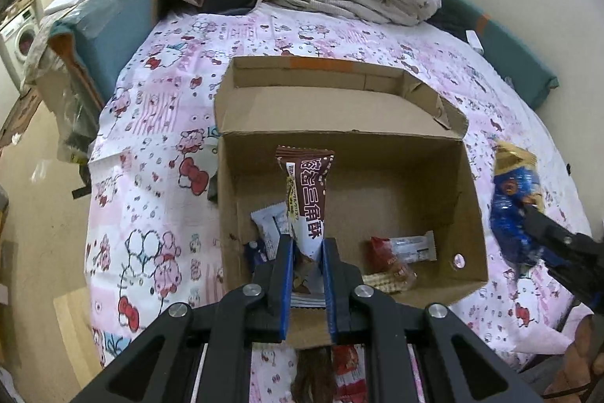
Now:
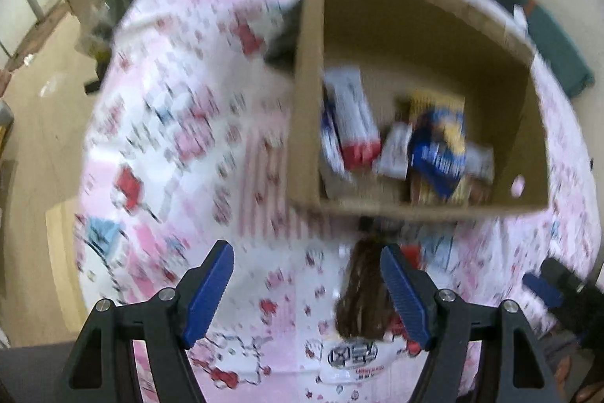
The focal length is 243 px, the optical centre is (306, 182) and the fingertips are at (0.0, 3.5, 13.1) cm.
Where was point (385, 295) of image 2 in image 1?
[324, 376]
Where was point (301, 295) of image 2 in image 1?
[262, 381]
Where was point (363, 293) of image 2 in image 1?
[308, 376]
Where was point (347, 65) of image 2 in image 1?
[272, 199]
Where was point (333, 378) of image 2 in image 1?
out of view
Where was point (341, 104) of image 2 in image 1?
[268, 238]
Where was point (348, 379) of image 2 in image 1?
out of view
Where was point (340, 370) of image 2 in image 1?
out of view
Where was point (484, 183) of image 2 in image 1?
[426, 264]
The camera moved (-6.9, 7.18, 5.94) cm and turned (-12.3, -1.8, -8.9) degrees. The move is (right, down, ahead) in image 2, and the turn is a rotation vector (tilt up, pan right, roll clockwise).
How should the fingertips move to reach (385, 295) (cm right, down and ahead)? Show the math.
Same point in image 1: (324, 376)
Lens distortion: too large to triangulate
Estimated depth ≈ 18.3 cm
Right of the camera ≈ 6.7 cm
Down from the camera ≈ 9.6 cm
From the fingertips = (right, down, depth) − fingertips = (6.7, 9.6, 18.3) − (0.0, 3.5, 13.1) = (6.7, 6.1, 5.2) cm
Would closing now pinch that exact spot? no
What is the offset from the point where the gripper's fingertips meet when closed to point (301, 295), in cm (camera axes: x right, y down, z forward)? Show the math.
Same point in image 1: (262, 381)
Lens distortion: too large to triangulate
Estimated depth ≈ 18.7 cm
Right of the camera ≈ -0.4 cm
Down from the camera ≈ 9.4 cm
From the fingertips = (right, down, depth) − fingertips = (-0.4, 9.4, 18.7) − (0.0, 3.5, 13.1) = (-0.4, 5.9, 5.6) cm
Would closing now pinch that exact spot? no
